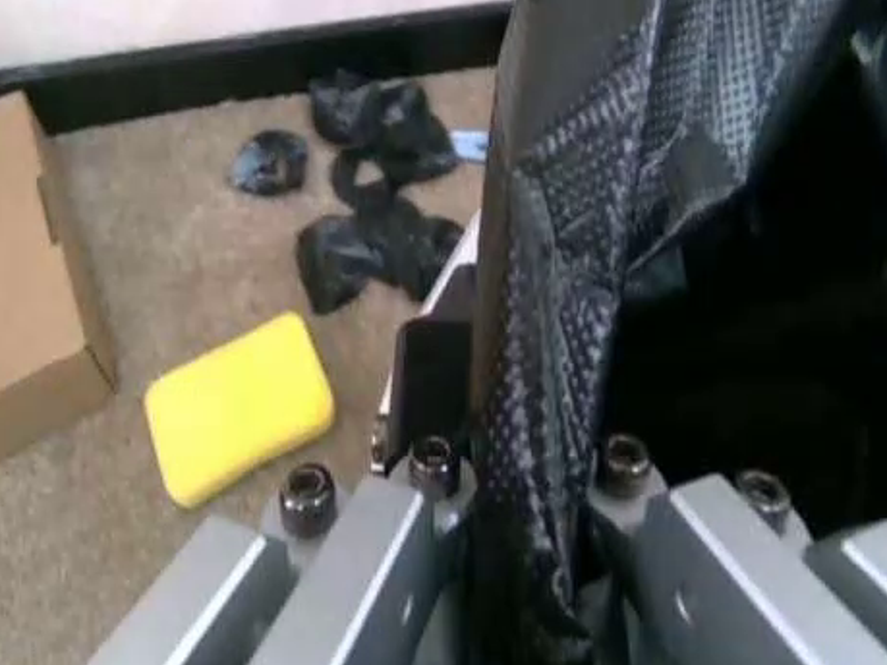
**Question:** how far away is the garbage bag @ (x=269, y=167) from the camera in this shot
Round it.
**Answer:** 21 in

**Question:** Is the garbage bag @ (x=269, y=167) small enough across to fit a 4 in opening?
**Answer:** Yes

